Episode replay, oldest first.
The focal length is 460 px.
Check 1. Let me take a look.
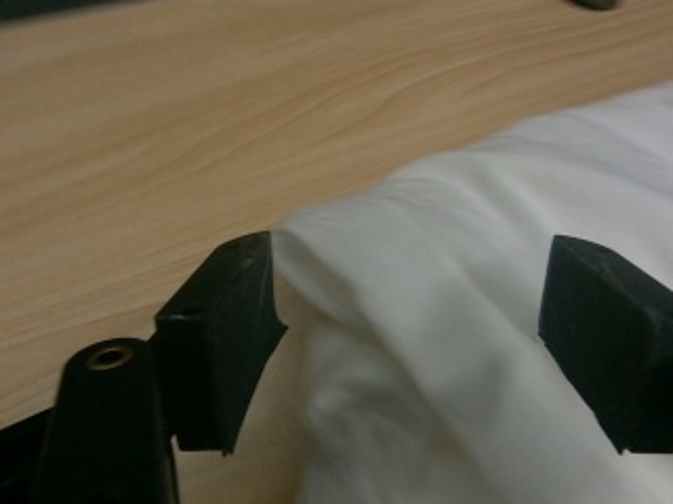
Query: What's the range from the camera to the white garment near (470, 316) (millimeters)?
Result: 179 mm
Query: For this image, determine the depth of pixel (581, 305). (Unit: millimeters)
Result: 85 mm
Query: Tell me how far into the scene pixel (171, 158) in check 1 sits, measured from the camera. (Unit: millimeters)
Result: 217 mm
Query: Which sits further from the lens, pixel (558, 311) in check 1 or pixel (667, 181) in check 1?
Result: Pixel (667, 181) in check 1
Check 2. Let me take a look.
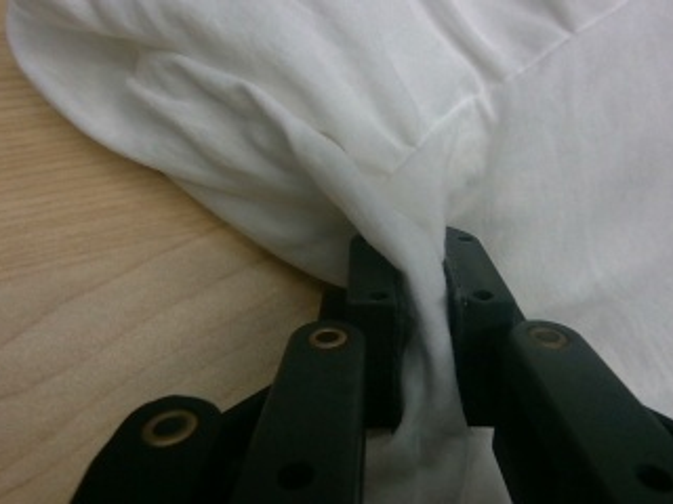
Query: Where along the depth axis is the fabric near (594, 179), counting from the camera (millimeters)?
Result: 137 mm
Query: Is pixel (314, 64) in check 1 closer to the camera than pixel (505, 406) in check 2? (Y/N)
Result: N
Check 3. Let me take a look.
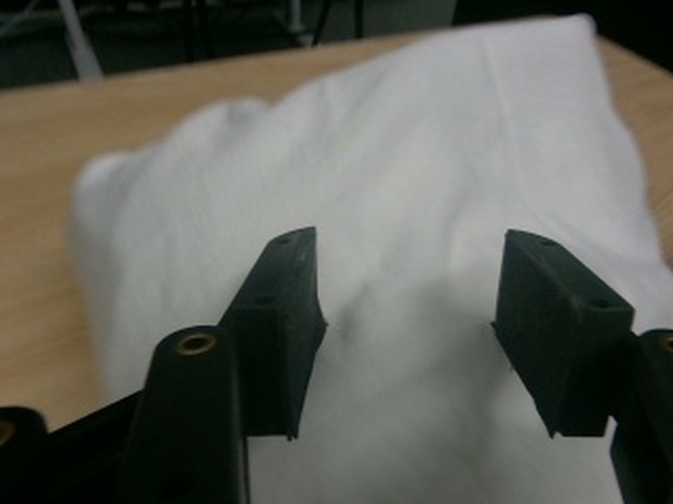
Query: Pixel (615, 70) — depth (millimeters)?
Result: 400 mm
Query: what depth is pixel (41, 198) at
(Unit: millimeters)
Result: 244 mm
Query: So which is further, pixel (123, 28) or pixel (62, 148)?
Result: Pixel (123, 28)
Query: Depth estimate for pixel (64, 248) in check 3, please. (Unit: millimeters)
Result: 222 mm
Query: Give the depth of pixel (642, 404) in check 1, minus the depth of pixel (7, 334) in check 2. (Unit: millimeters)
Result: -36 mm
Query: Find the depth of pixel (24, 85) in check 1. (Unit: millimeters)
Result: 240 mm
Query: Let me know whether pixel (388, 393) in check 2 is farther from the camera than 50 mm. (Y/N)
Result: Y
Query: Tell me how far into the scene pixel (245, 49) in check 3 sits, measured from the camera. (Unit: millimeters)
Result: 1649 mm
